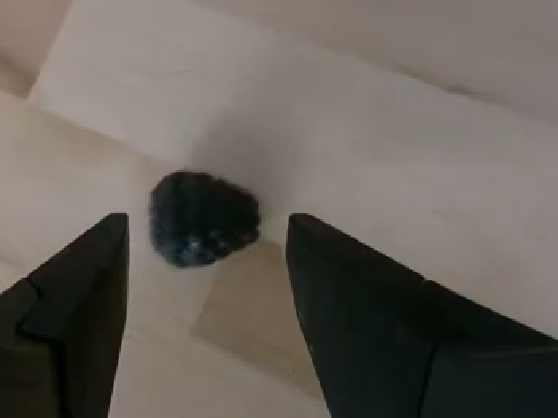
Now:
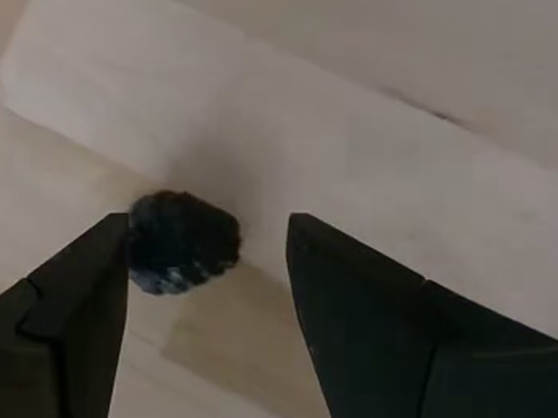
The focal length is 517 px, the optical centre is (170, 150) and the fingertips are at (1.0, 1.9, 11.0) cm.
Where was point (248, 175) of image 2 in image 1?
[268, 156]
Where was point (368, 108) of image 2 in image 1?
[387, 90]
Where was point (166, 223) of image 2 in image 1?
[185, 201]
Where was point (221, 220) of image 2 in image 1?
[240, 198]
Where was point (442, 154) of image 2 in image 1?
[466, 130]
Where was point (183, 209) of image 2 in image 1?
[202, 188]
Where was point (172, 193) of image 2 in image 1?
[193, 174]
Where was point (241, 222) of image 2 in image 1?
[260, 200]
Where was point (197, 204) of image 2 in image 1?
[216, 179]
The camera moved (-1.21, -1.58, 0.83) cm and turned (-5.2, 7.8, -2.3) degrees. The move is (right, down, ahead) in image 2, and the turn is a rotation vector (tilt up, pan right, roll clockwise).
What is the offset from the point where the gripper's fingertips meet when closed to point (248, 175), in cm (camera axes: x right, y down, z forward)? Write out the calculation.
In image 1: (268, 156)
Lens distortion: small
Corrected for the turn = (268, 156) rotated by (5.2, -7.8, 2.3) degrees = (197, 112)
Shift in y = 112 - 175 = -63 px
Pixels from centre = 112 - 150 = -38 px
Depth = (focal length * move down - pixels from centre * move ahead) / shift = (517 * (-1.58) - (-38) * 0.83) / (-63) = (-816.86 - (-31.54)) / (-63) = -785.32 / (-63) = 12.5 cm
Right of the camera = (x - centre x) * depth / focal length = (248 - 170) * 12.5 / 517 = 1.9 cm
Down from the camera = (y - centre y) * depth / focal length = (175 - 150) * 12.5 / 517 = 0.6 cm
Offset = (right, down, depth) - fingertips = (1.9, 0.6, 12.5) - (1.0, 1.9, 11.0) = (0.9, -1.3, 1.5) cm
Is that point where the fingertips would close? no
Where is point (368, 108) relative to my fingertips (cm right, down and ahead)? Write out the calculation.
In image 1: (387, 90)
Lens distortion: small
Corrected for the turn = (387, 90) rotated by (5.2, -7.8, 2.3) degrees = (314, 53)
Shift in y = 53 - 108 = -55 px
Pixels from centre = 53 - 150 = -97 px
Depth = (focal length * move down - pixels from centre * move ahead) / shift = (517 * (-1.58) - (-97) * 0.83) / (-55) = (-816.86 - (-80.51)) / (-55) = -736.35 / (-55) = 13.4 cm
Right of the camera = (x - centre x) * depth / focal length = (368 - 170) * 13.4 / 517 = 5.1 cm
Down from the camera = (y - centre y) * depth / focal length = (108 - 150) * 13.4 / 517 = -1.1 cm
Offset = (right, down, depth) - fingertips = (5.1, -1.1, 13.4) - (1.0, 1.9, 11.0) = (4.1, -3.0, 2.4) cm
Is that point where the fingertips would close? no
